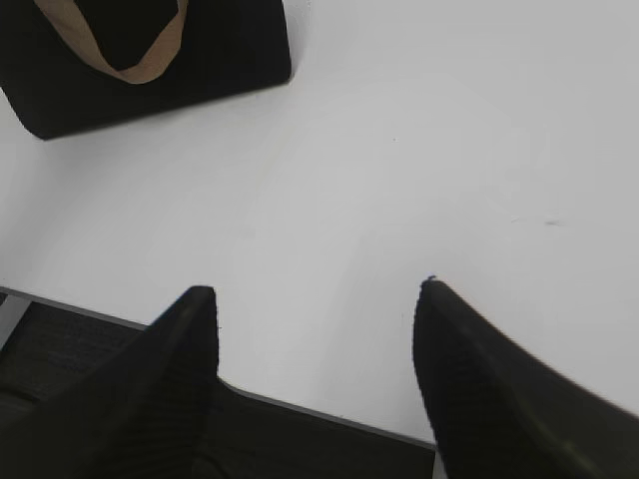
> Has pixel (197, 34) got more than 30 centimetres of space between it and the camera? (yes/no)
yes
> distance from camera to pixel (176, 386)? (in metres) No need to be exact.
It's about 0.09 metres away.
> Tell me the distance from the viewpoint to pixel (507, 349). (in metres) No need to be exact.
Looks like 0.09 metres.
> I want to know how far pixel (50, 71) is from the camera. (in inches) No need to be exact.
Somewhere near 17 inches.
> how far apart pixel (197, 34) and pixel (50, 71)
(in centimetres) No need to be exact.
Around 13 centimetres, point to point.
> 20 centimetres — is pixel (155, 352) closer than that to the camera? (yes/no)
yes
